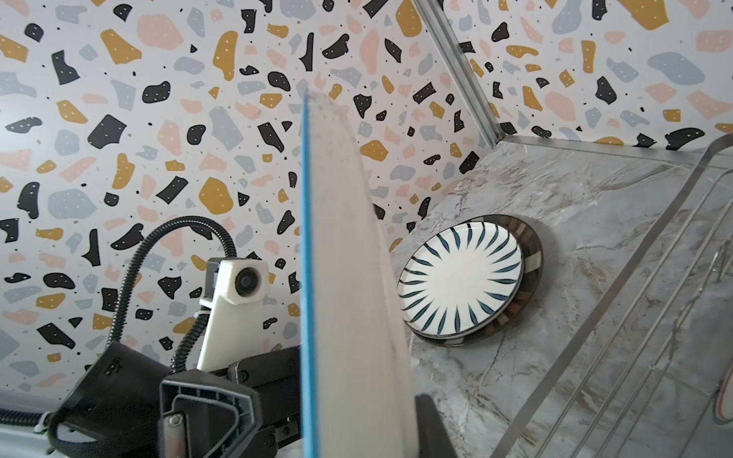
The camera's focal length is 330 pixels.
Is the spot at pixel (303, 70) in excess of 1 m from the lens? No.
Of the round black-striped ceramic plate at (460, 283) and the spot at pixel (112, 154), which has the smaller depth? round black-striped ceramic plate at (460, 283)
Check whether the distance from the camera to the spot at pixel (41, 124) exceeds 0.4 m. Yes.
